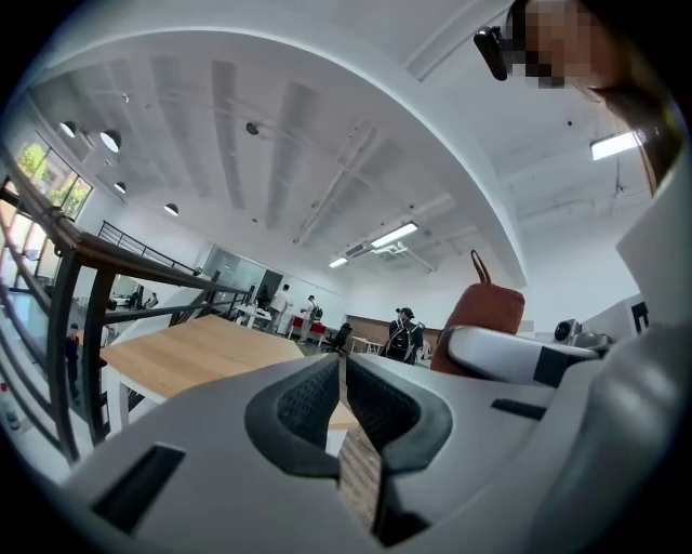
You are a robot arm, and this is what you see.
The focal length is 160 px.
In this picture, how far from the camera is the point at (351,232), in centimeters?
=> 490.9 cm.
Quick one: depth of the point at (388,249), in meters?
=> 3.722 m.
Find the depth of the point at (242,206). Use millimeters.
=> 5425 mm.
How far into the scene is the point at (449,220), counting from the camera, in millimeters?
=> 2980 mm.
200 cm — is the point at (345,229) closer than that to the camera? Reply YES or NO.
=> NO.
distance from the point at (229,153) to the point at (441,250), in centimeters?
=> 596.0 cm.
